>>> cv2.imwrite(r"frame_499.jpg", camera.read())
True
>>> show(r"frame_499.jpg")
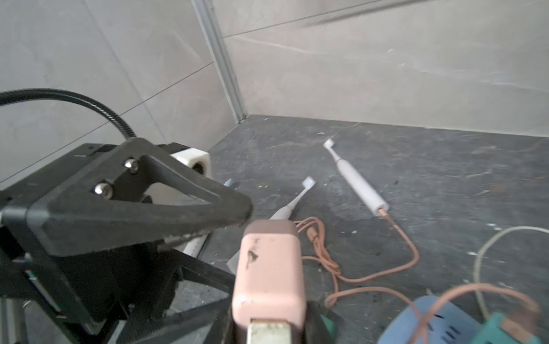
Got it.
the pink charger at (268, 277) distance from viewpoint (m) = 0.086
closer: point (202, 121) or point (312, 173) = point (312, 173)
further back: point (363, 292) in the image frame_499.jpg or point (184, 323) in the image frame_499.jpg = point (363, 292) in the image frame_499.jpg
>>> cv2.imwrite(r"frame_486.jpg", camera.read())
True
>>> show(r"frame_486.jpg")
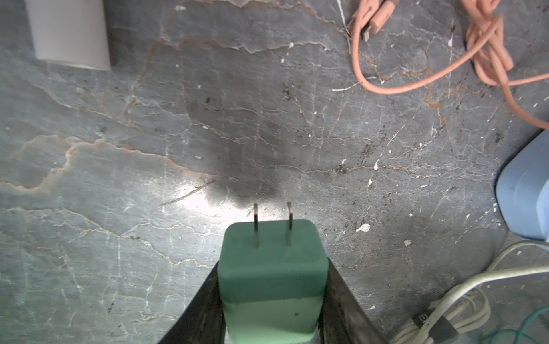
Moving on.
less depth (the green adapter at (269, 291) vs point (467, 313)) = green adapter at (269, 291)
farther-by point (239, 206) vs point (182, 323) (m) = 0.075
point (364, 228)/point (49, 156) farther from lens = point (364, 228)
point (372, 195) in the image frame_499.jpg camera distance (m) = 0.357
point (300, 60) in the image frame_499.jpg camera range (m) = 0.592
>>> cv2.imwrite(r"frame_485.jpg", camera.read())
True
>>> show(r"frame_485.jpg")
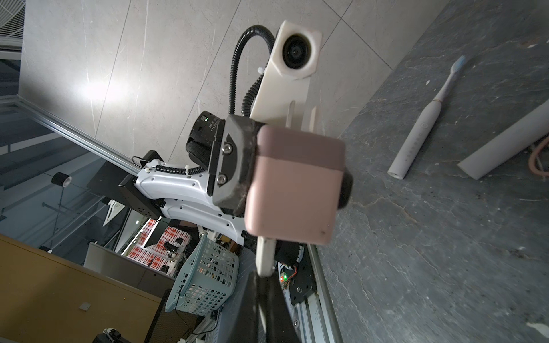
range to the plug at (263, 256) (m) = 0.090
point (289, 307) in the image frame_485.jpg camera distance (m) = 0.071
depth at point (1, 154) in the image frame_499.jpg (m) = 0.422
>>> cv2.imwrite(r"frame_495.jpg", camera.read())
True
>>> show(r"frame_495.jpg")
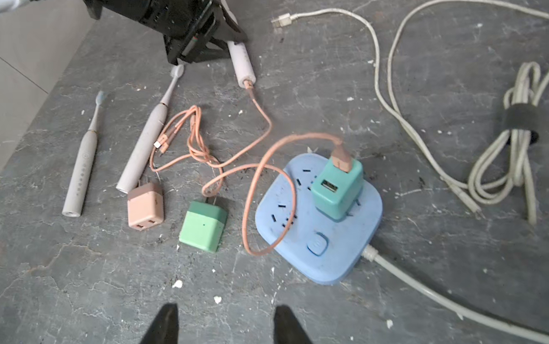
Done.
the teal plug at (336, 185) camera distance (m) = 0.232
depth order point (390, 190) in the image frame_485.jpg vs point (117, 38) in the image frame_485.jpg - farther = point (117, 38) in the image frame_485.jpg
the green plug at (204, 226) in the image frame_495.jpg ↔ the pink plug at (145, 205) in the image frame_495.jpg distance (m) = 0.086
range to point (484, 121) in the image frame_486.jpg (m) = 0.158
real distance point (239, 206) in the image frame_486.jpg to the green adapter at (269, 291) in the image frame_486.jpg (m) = 0.072
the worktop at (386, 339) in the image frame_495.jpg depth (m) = 0.255
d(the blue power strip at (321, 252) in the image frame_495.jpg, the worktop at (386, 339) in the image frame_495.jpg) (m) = 0.078
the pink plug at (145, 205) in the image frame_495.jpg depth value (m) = 0.329
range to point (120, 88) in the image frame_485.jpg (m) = 0.605
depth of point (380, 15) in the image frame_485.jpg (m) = 0.519
